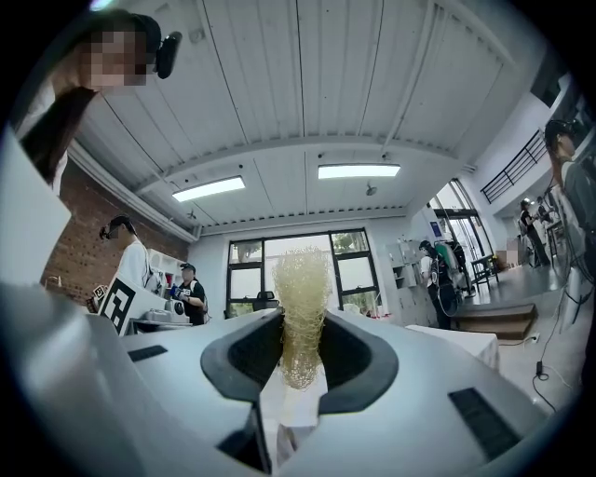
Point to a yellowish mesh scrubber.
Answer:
(301, 279)

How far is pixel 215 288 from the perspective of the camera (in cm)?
278.9

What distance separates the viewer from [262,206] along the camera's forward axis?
284.7cm

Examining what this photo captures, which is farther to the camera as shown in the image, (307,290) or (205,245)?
(205,245)

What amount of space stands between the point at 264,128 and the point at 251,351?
1.975 meters

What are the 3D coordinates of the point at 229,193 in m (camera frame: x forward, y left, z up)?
(2.369, 1.308, 0.824)

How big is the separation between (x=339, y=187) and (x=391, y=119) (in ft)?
4.708

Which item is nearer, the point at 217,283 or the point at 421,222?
the point at 217,283

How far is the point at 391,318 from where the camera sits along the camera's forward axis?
87.19 inches

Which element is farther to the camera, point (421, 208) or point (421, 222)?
point (421, 222)

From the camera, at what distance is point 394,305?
2243 millimetres

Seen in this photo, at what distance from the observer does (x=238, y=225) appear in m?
3.228

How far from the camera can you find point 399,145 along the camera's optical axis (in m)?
1.513

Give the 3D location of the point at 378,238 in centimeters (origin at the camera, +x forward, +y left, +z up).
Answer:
(311.8, -187.4, -0.3)

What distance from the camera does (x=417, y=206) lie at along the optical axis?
284.3 centimetres

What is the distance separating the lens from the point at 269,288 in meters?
3.014

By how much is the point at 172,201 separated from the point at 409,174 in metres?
4.768

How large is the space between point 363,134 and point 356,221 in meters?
2.117
